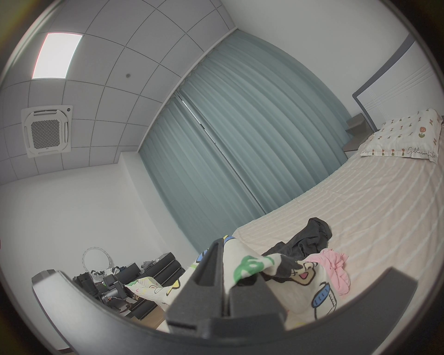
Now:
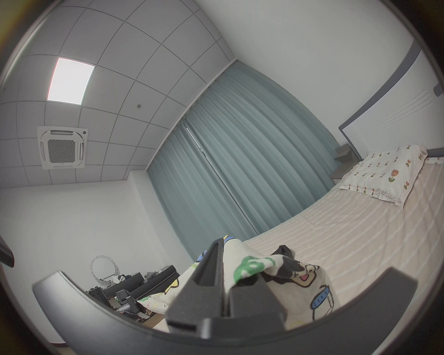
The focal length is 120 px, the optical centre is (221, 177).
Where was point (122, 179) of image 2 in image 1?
[112, 163]
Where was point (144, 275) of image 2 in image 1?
[140, 265]
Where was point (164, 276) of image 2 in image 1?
[162, 265]
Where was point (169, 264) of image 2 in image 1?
[167, 251]
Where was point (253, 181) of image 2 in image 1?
[259, 153]
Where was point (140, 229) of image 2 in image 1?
[134, 215]
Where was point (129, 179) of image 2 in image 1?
[120, 162]
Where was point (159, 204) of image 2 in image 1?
[153, 187]
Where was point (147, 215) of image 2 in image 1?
[140, 199]
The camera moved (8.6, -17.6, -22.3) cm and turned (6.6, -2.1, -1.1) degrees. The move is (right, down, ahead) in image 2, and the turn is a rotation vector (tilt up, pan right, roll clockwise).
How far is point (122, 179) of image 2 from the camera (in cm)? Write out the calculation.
Match in image 1: (112, 163)
Lens distortion: too large to triangulate
Depth ≈ 259.6 cm
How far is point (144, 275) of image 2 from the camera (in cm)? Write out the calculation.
Match in image 1: (140, 265)
Lens distortion: too large to triangulate
Depth ≈ 166.3 cm
